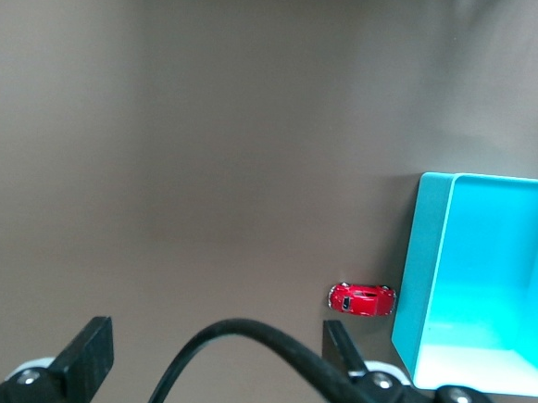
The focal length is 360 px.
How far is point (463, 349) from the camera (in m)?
0.553
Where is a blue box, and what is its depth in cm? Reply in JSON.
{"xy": [467, 321], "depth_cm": 55.1}
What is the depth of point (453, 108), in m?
0.491
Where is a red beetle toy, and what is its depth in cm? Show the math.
Location: (347, 298)
Edges: (328, 297), (395, 302)
Apparent span = √((395 - 328)² + (302 - 297)²) = 67 px
Actual span ≈ 9.6 cm
Distance from the camera = focal length · actual span / apparent span = 360 · 9.6 / 67 = 51.6 cm
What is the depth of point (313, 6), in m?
0.464
